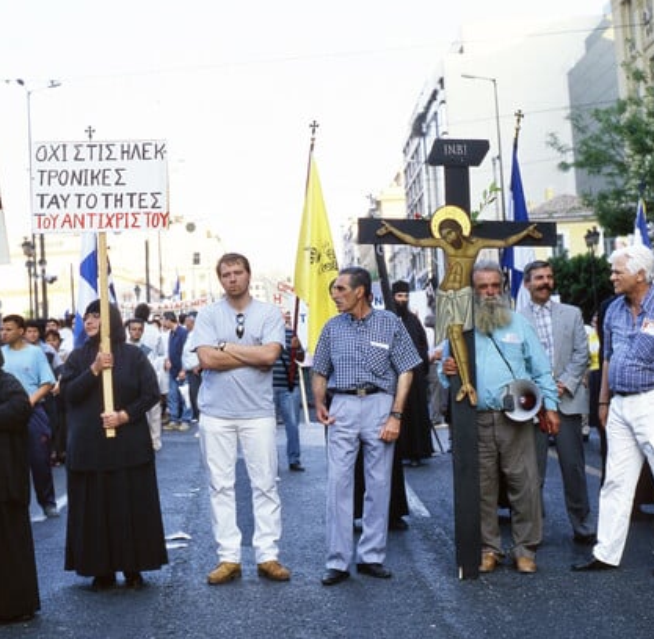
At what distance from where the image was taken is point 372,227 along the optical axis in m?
8.01

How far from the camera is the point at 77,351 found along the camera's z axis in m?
8.41

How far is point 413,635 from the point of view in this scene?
6.26 m

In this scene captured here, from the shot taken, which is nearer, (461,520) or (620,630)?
(620,630)

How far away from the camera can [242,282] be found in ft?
26.7

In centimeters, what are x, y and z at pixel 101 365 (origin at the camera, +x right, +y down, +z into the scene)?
(-144, 29, 798)

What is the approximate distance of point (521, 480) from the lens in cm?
800

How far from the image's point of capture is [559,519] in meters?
10.0

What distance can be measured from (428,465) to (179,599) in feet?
23.9

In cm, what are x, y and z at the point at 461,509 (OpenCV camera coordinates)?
(82, 116, 771)

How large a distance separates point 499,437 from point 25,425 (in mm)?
2959

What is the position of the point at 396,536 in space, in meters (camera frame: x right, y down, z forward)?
(0.51, 1.62, 9.45)

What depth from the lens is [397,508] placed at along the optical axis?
9777 millimetres

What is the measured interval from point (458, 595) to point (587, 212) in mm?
66637

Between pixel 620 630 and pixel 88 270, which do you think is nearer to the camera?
pixel 620 630

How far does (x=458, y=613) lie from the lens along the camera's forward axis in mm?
6723

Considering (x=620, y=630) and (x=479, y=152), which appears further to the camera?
(x=479, y=152)

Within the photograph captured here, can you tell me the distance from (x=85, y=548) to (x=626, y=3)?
47452 mm

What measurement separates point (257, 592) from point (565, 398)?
9.40ft

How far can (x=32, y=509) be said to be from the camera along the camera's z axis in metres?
11.7

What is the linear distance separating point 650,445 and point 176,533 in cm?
398

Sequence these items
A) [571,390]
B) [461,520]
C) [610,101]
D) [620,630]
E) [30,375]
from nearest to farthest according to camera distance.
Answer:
[620,630]
[461,520]
[571,390]
[30,375]
[610,101]

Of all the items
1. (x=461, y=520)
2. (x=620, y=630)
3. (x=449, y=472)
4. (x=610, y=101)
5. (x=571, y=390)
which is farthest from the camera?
(x=610, y=101)
